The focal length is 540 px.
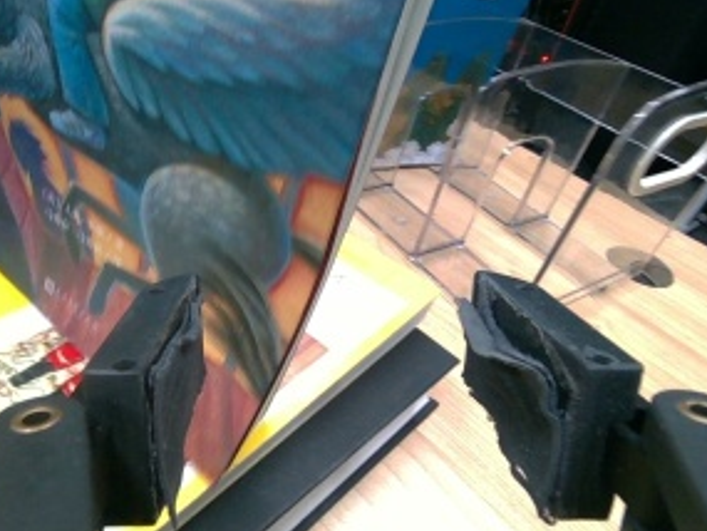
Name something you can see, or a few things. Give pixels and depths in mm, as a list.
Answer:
- cover [140,135]: 134 mm

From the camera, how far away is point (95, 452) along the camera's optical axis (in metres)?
0.060

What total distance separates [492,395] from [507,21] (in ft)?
1.289

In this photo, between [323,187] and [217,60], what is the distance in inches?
1.43

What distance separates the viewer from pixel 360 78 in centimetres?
9.9

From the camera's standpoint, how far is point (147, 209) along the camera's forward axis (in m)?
0.141

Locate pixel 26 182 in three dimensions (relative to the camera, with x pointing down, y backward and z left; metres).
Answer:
(-0.028, -0.170, 0.110)

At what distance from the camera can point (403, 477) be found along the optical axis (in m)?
0.240

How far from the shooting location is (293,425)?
0.196 meters

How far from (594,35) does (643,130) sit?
1877 millimetres

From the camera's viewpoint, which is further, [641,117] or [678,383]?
[678,383]

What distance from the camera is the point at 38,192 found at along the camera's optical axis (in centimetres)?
16.8

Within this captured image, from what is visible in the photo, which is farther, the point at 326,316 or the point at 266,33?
the point at 326,316

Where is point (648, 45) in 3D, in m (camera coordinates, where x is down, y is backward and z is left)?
(-0.609, -1.604, -0.812)

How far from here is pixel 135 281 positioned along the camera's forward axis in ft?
0.506

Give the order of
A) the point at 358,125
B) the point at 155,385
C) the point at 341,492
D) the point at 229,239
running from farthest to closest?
the point at 341,492 > the point at 229,239 > the point at 358,125 > the point at 155,385

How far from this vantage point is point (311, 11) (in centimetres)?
10.0
